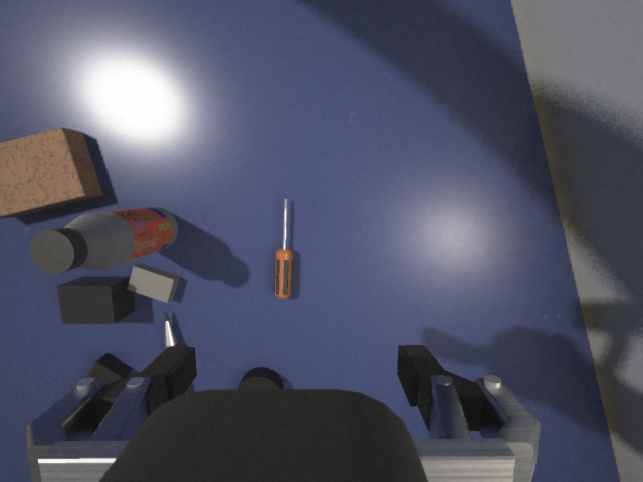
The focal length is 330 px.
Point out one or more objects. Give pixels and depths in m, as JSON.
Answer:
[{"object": "box", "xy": [45, 172], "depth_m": 0.322}, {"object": "screwdriver", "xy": [283, 266], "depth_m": 0.344}, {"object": "bottle", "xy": [103, 239], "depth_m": 0.247}, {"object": "block", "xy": [153, 282], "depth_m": 0.352}]

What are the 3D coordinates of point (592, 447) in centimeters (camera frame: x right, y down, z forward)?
(32.0, 24.4, 39.2)

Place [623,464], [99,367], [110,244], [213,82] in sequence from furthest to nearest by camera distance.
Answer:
1. [623,464]
2. [99,367]
3. [213,82]
4. [110,244]

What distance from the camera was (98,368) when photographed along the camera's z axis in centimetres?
36.1

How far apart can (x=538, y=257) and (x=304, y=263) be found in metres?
0.252

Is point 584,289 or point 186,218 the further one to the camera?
point 584,289

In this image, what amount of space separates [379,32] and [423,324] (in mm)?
307

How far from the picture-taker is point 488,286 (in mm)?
364

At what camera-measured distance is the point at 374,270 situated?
36.2 centimetres

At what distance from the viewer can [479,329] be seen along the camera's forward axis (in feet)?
1.218

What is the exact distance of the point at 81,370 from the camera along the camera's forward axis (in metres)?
0.384

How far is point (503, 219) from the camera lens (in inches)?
13.87

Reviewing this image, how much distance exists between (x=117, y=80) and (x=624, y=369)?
61.3cm

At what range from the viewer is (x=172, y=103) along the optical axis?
1.108 feet

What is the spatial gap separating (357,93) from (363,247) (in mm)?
158

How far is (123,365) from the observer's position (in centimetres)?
37.8

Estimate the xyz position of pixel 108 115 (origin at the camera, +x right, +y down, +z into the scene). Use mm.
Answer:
(-219, -128, 340)
